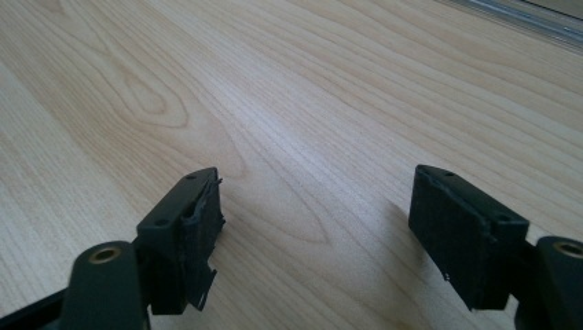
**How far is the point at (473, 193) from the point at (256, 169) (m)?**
~0.074 metres

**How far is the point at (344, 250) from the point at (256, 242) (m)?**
~0.030 metres

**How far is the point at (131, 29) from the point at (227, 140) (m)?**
~0.096 metres

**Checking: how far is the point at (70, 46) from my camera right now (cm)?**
~15.5 centimetres

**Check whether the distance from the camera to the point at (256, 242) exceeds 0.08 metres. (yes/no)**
yes

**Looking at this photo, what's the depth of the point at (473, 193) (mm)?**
~70 millimetres

